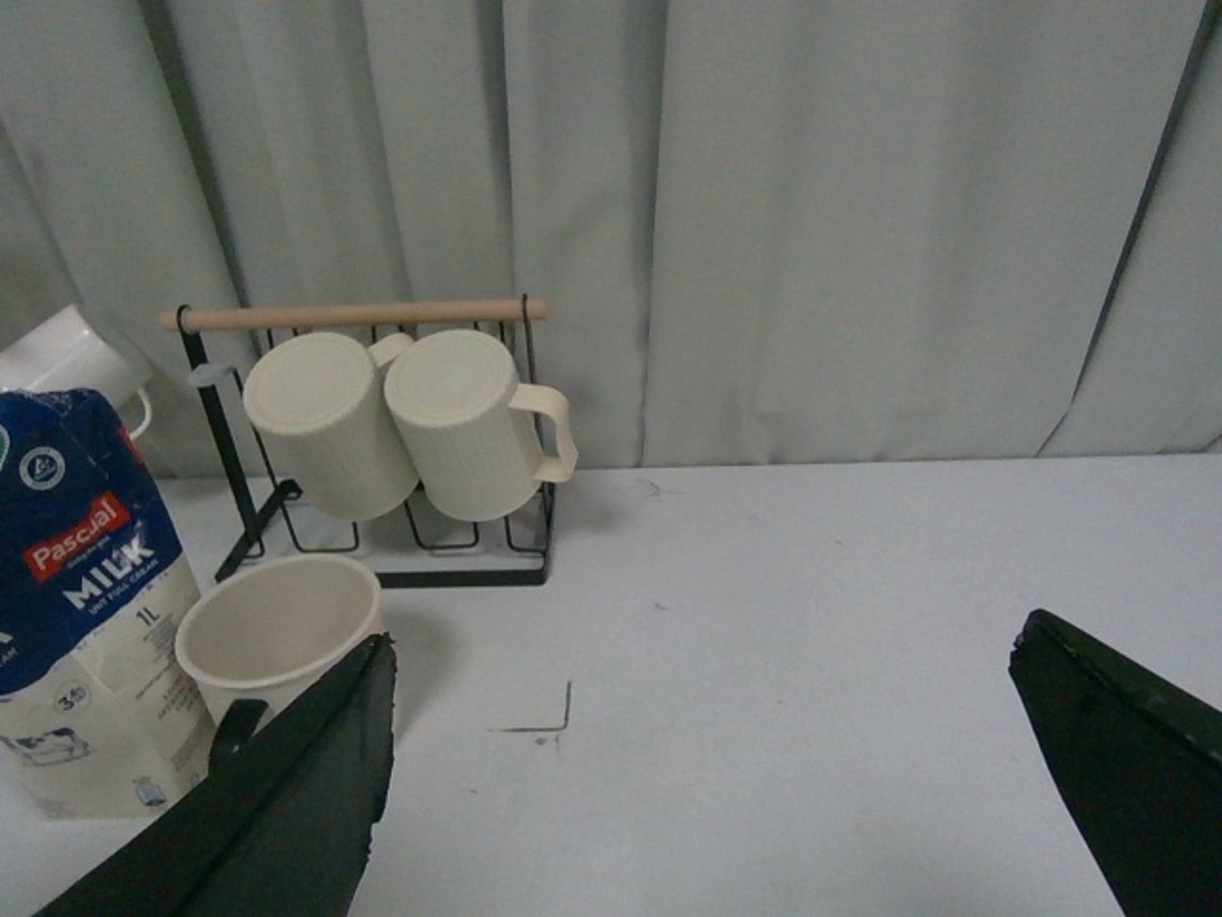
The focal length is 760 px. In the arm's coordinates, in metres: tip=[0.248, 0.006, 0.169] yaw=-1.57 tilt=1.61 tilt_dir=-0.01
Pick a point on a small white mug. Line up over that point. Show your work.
Small white mug: at (260, 639)
Going straight down, the gripper lands: below the image
Offset right in the image ≈ -0.202 m
Offset up in the image ≈ 0.239 m
Image right, in the arm's axes = (cos(yaw), sin(yaw)) = (cos(-1.57), sin(-1.57)) = (0.001, -1.000)
Image up, in the arm's axes = (-sin(yaw), cos(yaw)) = (1.000, 0.001)
Move = offset right × image right + offset up × image up = -0.202 × (0.001, -1.000) + 0.239 × (1.000, 0.001) = (0.239, 0.202) m
New position = tip + move = (0.248, 0.006) + (0.239, 0.202) = (0.487, 0.208) m
Length of the move = √(0.239² + 0.202²) = 0.313 m
Lined up before the move (within 0.02 m)? 0.313 ≥ 0.02, so no
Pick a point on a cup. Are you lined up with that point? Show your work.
Cup: at (464, 411)
Going straight down, the gripper lands: below the image
Offset right in the image ≈ -0.091 m
Offset up in the image ≈ 0.304 m
Image right, in the arm's axes = (cos(yaw), sin(yaw)) = (cos(-1.57), sin(-1.57)) = (0.001, -1.000)
Image up, in the arm's axes = (-sin(yaw), cos(yaw)) = (1.000, 0.001)
Move = offset right × image right + offset up × image up = -0.091 × (0.001, -1.000) + 0.304 × (1.000, 0.001) = (0.304, 0.091) m
New position = tip + move = (0.248, 0.006) + (0.304, 0.091) = (0.552, 0.097) m
Length of the move = √(0.304² + 0.091²) = 0.317 m
Lined up (within 0.02 m)? 0.317 ≥ 0.02, so no
